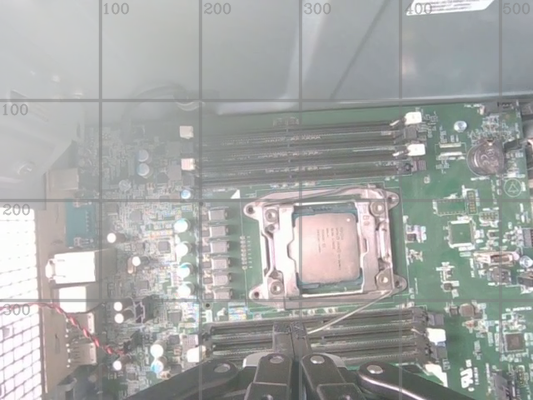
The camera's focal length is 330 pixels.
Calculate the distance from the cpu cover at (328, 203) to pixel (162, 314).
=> 13.1 centimeters.
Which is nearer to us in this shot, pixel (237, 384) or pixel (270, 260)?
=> Pixel (237, 384).
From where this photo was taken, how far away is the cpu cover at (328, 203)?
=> 21.5 centimeters.
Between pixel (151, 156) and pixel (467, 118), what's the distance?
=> 21.6 centimeters.
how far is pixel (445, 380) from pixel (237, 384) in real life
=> 18.2 centimeters.
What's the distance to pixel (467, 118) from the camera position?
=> 22.5 centimeters.
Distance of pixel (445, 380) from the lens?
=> 21.5 centimeters.
